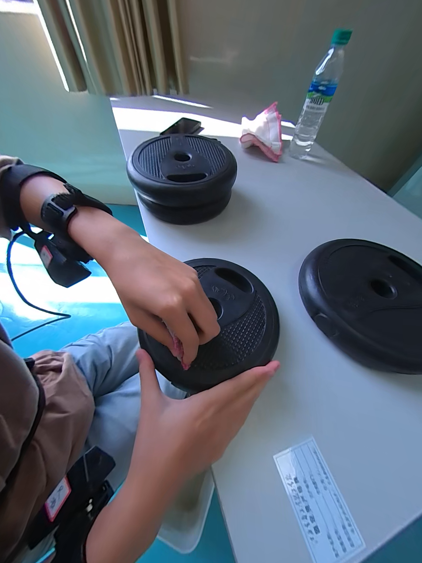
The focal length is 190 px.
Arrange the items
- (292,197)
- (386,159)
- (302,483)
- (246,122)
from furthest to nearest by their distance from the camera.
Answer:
(386,159), (246,122), (292,197), (302,483)

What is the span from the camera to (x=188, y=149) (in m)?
0.372

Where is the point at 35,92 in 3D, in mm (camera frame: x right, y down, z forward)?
(-844, -910, 915)

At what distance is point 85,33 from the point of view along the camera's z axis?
70.4 cm

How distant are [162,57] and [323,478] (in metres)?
1.388

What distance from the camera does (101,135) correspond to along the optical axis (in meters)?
0.992

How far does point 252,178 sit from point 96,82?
89.6cm

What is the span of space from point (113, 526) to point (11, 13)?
158.1cm

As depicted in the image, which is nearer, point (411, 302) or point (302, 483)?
point (302, 483)

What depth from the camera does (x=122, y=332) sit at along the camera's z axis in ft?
1.665

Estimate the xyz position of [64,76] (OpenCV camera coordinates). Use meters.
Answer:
(-0.644, -0.897, 0.832)

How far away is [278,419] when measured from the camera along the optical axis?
0.699 feet

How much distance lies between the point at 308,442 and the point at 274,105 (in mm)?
755

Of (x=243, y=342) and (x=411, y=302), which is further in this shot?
(x=411, y=302)

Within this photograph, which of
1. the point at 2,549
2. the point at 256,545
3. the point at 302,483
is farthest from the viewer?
the point at 2,549

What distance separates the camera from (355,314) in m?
0.242

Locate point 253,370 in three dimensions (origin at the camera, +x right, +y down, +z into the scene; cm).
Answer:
(4.4, 9.3, 19.7)

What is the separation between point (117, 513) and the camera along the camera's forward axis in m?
0.146

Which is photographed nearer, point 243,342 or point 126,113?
point 243,342

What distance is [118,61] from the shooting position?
767mm

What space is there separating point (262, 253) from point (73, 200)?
0.349 m

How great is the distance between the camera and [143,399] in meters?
0.187

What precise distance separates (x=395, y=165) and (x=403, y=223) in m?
1.453
